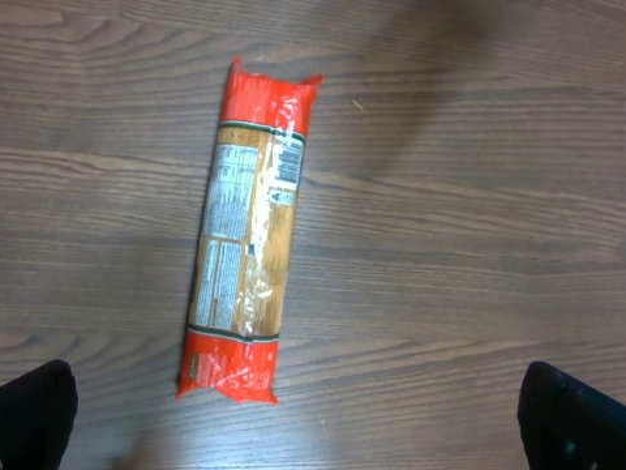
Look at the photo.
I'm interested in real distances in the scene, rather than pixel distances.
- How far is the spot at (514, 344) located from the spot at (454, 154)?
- Approx. 21.3 cm.
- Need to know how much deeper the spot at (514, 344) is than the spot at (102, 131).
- Approx. 9.8 cm.
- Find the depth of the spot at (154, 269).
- Approx. 37.8 cm.
